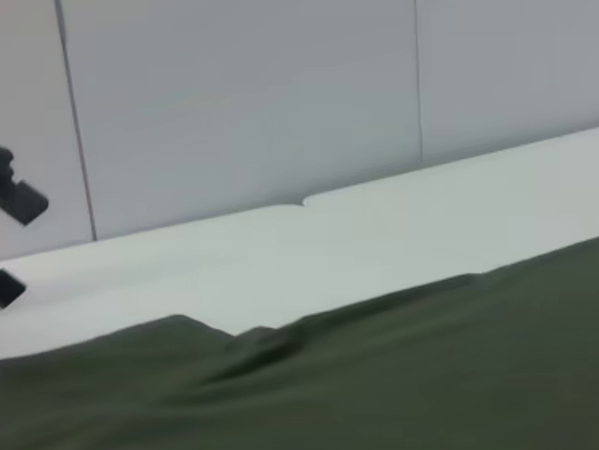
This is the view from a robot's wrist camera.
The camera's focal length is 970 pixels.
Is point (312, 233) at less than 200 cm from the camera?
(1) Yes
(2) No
(1)
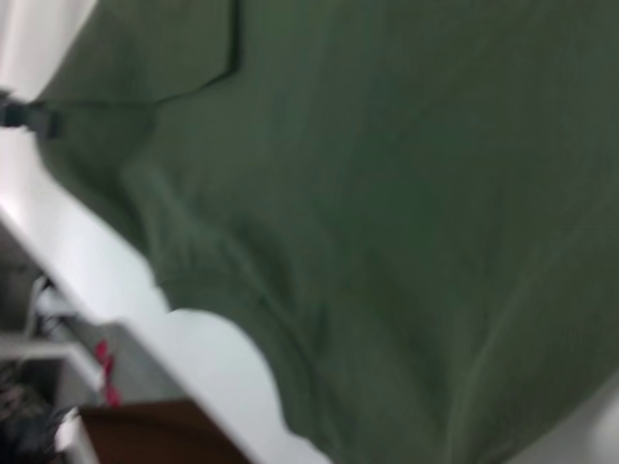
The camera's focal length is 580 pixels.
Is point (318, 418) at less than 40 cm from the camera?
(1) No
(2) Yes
(2)
